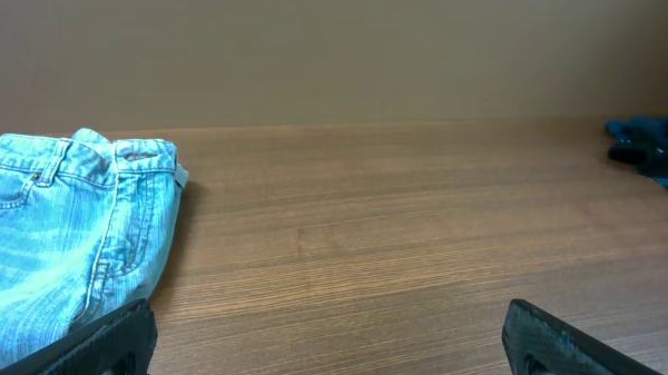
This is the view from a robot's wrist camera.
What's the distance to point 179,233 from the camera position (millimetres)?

370 millimeters

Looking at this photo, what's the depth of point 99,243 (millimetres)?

288 millimeters

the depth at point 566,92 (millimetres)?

732 millimeters

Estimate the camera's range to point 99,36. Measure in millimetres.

477 millimeters

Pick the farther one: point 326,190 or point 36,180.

point 326,190

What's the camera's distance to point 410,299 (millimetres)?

319 millimeters

